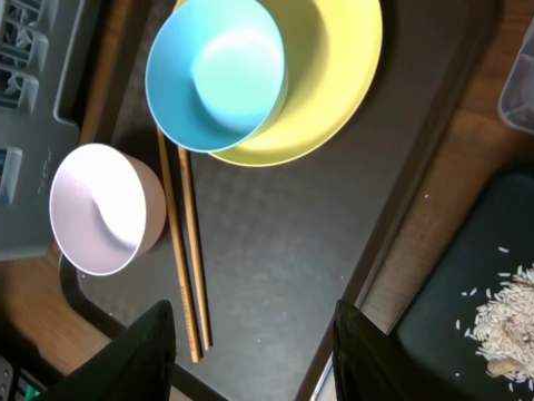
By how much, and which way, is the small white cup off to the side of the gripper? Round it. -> Left by 15 cm
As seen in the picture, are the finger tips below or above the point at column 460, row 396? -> Above
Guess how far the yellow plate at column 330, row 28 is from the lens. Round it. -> Approximately 28 cm
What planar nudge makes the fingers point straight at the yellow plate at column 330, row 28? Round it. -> Right by 6 cm; up by 8 cm
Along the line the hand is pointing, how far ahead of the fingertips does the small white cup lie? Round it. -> Approximately 27 cm
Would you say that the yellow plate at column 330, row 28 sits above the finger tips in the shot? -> Yes
